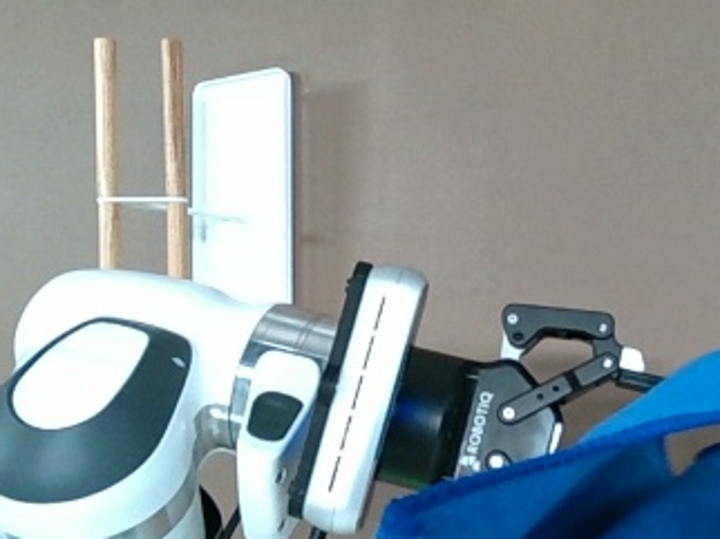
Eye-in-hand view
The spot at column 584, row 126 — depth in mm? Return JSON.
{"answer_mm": 609}
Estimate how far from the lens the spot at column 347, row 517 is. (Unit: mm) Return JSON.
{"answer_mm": 371}
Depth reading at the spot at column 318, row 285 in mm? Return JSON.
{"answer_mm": 740}
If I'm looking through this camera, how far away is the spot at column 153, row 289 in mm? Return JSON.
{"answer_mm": 415}
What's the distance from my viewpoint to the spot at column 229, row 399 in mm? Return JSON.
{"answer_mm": 392}
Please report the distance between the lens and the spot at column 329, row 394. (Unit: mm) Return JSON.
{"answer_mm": 381}
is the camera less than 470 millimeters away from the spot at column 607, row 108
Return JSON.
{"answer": false}
